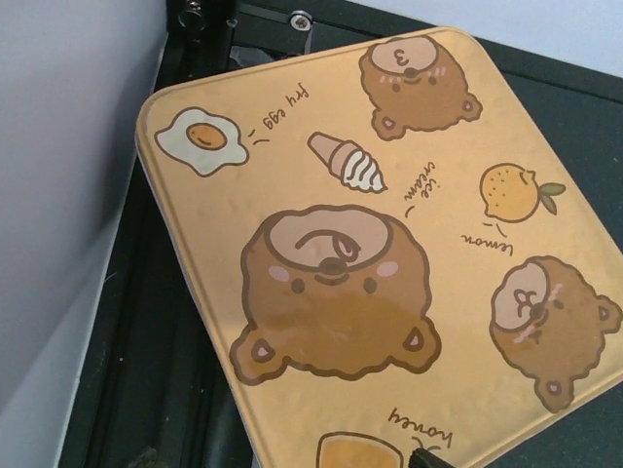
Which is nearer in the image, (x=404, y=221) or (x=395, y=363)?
(x=395, y=363)

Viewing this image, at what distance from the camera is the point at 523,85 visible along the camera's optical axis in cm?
23.3

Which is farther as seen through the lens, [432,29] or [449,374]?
[432,29]

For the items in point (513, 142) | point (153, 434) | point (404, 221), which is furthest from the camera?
point (513, 142)

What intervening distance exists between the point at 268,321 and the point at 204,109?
0.295ft

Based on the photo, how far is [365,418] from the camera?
0.157m

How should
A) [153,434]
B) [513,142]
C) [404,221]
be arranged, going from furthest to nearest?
[513,142] → [404,221] → [153,434]

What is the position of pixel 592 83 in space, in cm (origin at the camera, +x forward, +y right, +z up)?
(24.7, 15.7, 8.4)

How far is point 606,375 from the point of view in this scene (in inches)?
7.08

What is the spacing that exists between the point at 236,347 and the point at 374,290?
0.060 metres

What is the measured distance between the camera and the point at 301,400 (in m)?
0.153

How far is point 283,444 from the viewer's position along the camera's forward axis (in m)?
0.146

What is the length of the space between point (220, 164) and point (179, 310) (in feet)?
0.209

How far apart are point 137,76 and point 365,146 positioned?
11.1cm

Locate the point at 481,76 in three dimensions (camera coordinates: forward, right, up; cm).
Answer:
(22.2, 8.6, 8.0)

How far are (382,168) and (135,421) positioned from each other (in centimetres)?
14.7

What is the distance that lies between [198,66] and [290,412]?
17.8 centimetres

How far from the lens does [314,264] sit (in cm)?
17.0

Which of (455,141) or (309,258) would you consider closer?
(309,258)

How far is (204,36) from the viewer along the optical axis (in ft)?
0.748

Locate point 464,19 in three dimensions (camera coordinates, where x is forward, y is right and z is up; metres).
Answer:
(0.246, 0.087, 0.122)

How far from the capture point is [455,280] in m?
0.184

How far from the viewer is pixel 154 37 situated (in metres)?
0.211
